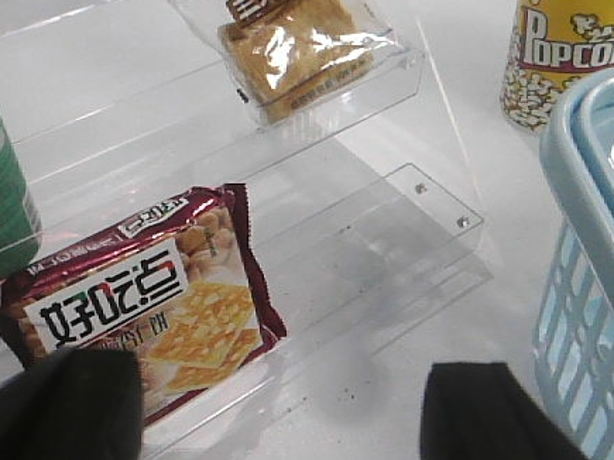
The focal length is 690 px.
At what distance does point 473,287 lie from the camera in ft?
1.629

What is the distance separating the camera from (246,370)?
17.56 inches

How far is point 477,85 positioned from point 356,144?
0.144 meters

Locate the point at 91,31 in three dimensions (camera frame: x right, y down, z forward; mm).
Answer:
(-223, -204, 717)

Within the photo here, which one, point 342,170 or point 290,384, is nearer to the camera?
point 290,384

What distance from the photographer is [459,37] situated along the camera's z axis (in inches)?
28.16

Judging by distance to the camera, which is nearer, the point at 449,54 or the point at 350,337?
the point at 350,337

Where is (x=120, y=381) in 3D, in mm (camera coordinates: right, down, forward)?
(-28, 23, 103)

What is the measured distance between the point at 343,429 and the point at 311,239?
15.8 centimetres

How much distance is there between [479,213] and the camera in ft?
1.786

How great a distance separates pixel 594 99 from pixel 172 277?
0.227m

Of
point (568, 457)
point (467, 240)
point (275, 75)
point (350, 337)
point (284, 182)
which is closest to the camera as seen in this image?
point (568, 457)

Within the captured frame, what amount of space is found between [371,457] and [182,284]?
0.154 meters

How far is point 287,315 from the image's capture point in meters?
0.478

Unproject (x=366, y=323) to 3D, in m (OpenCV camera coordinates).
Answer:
(0.041, 0.064, 0.474)

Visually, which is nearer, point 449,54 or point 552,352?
point 552,352

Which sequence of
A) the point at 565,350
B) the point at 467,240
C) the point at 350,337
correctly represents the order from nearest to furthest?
the point at 565,350 → the point at 350,337 → the point at 467,240

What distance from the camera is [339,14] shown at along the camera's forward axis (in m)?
0.419

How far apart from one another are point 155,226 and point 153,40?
1.322ft

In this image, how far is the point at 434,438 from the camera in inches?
4.11

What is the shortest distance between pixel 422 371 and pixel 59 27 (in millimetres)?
527

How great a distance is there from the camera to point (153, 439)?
0.412 m

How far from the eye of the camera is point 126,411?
0.334 ft
